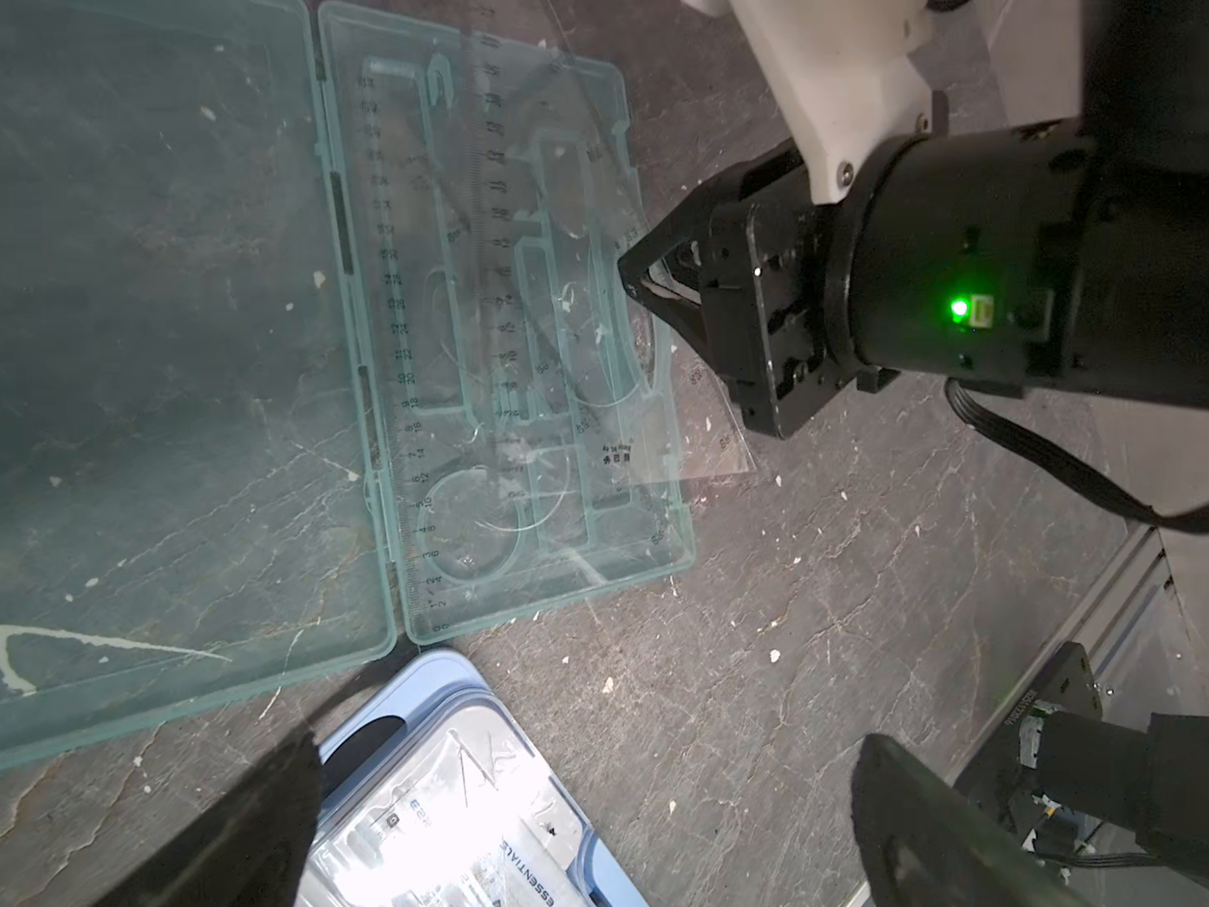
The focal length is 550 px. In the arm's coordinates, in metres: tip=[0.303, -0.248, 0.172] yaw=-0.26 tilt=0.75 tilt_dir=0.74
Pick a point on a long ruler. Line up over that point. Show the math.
Long ruler: at (399, 339)
Going straight down, the gripper lands at: (428, 650)
Gap right in the image ≈ -0.015 m
Gap up in the image ≈ 0.122 m
Image right, in the arm's axes = (cos(yaw), sin(yaw)) = (cos(-0.26), sin(-0.26)) = (0.966, -0.257)
Image up, in the arm's axes = (-sin(yaw), cos(yaw)) = (0.257, 0.966)
Move = gap right · image right + gap up · image up = -0.015 · (0.966, -0.257) + 0.122 · (0.257, 0.966) = (0.017, 0.122) m
Goal = tip + move = (0.303, -0.248) + (0.017, 0.122) = (0.320, -0.126) m
Distance to move = √(0.017² + 0.122²) = 0.123 m
Already lined up (within 0.02 m)? 0.123 ≥ 0.02, so no
